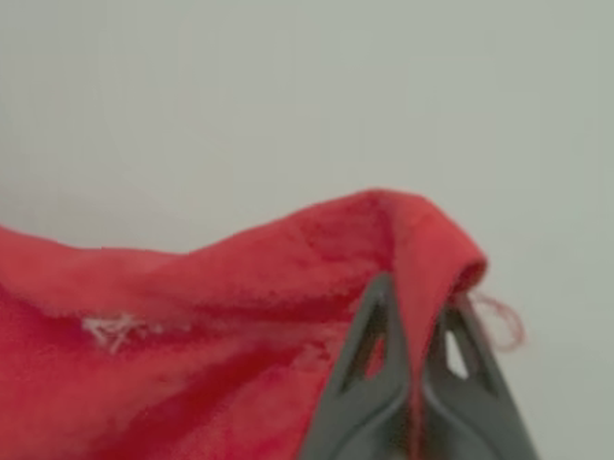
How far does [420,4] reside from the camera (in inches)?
11.49

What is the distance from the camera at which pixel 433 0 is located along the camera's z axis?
289 millimetres

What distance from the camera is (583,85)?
29.3 cm

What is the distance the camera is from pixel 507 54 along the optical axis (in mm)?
293
